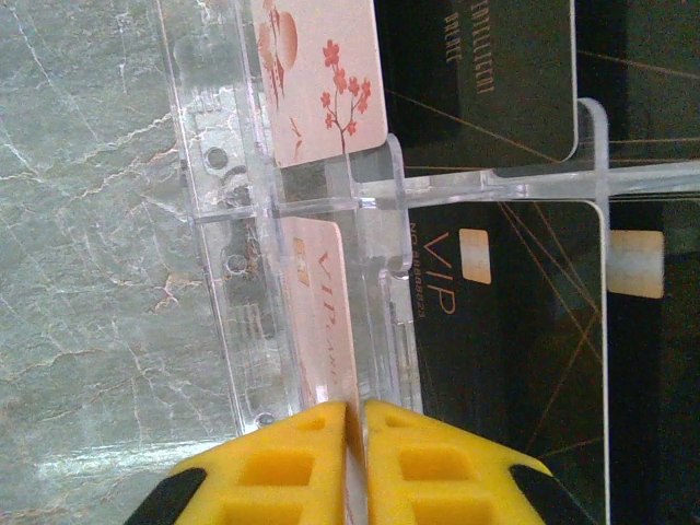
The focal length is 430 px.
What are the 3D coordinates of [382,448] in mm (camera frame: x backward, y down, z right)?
(-69, 31, 5)

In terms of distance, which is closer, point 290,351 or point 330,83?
point 330,83

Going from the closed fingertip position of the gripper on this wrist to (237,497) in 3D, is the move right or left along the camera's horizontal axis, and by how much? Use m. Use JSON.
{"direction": "left", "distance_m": 0.016}

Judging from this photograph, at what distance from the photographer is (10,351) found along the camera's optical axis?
0.483 feet

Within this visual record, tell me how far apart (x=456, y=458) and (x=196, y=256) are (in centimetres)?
11.3

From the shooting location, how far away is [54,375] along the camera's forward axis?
0.15 m

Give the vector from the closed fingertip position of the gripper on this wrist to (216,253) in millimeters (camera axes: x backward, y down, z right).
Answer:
(-57, -37, -49)

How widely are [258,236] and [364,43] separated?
9.2 centimetres

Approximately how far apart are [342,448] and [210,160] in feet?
0.35

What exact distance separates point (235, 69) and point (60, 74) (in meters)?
0.05

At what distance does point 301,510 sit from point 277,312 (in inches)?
4.12

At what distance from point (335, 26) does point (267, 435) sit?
7.5 centimetres

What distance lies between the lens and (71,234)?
0.14m

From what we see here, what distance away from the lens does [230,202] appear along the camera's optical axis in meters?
0.15

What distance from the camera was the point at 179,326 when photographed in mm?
153

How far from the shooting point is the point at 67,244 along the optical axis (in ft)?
0.47

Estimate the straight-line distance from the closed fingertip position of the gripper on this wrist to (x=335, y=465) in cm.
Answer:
2.8

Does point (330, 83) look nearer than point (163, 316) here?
Yes

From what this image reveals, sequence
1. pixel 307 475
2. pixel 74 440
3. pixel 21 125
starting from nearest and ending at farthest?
pixel 307 475 < pixel 21 125 < pixel 74 440

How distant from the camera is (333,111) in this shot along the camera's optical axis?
84mm

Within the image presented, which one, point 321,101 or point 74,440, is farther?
point 74,440

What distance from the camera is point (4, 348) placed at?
0.481 feet

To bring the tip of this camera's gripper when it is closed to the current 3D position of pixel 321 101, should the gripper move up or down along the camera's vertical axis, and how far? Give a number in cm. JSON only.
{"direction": "up", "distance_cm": 6.8}

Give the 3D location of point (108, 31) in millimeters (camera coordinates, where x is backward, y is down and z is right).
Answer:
(-134, -72, -77)

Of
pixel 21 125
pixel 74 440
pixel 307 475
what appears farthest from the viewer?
pixel 74 440

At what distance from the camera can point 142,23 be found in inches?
5.29

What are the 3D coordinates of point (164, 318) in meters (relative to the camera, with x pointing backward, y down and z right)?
(-0.152, 0.021, -0.068)
